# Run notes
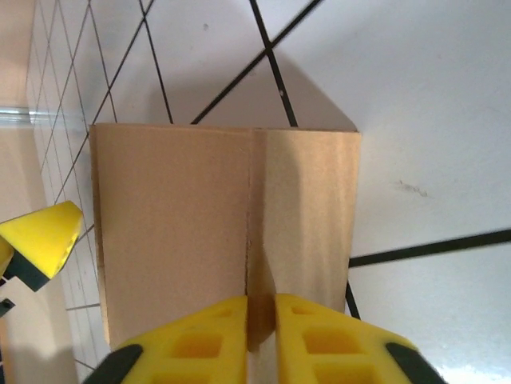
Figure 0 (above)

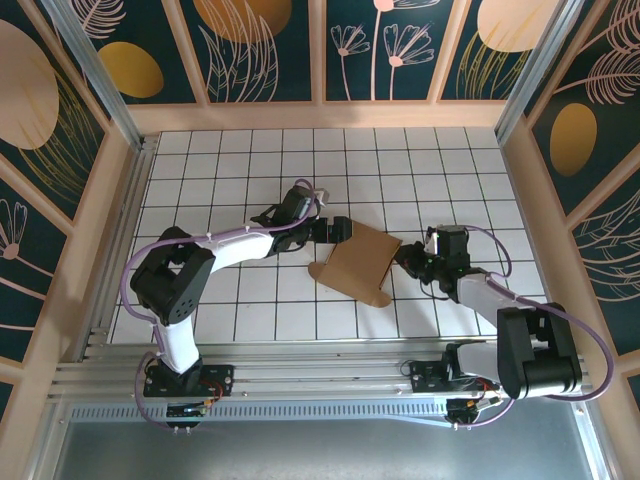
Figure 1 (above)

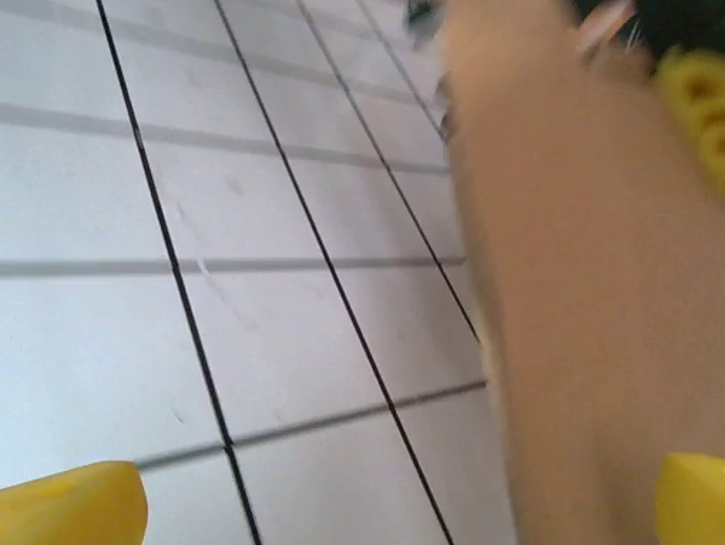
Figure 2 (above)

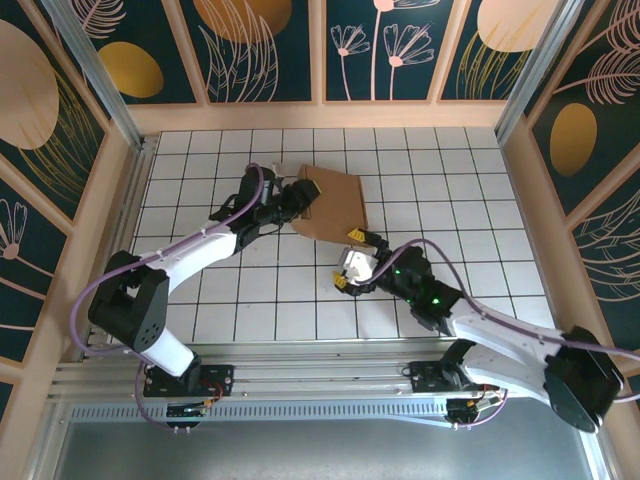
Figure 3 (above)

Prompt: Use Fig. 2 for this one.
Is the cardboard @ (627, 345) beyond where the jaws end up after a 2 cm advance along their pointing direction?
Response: Yes

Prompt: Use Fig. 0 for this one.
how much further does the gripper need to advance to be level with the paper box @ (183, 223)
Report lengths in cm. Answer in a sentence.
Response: The along-axis distance from the fingertips to the paper box @ (183, 223) works out to 3.2 cm.

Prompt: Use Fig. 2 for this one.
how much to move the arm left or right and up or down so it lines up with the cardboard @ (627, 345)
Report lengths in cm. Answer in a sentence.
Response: The end effector points straight at the cardboard @ (627, 345) after shifting 5.3 cm to the right and 0.2 cm up.

